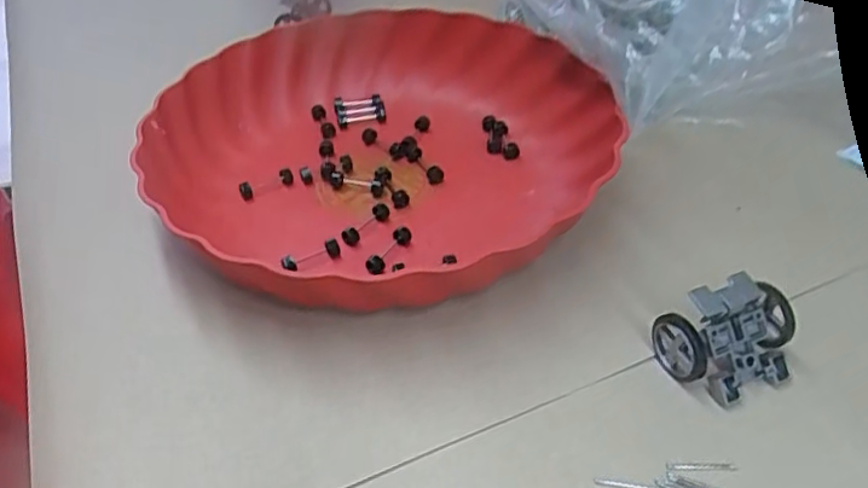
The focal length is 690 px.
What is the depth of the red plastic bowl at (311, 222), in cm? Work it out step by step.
Endpoints: (131, 160), (621, 160)
Physical size ≈ 27.4 cm
Apparent size = 621 - 131 = 490 px
Distance from the camera = focal length · physical size / apparent size = 690 · 27.4 / 490 = 38.6 cm
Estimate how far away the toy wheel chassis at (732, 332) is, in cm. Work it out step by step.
Endpoints: (660, 366), (791, 306)
Physical size ≈ 5.8 cm
Apparent size = √((791 - 660)² + (366 - 306)²) = 144 px
Distance from the camera = focal length · physical size / apparent size = 690 · 5.8 / 144 = 27.8 cm
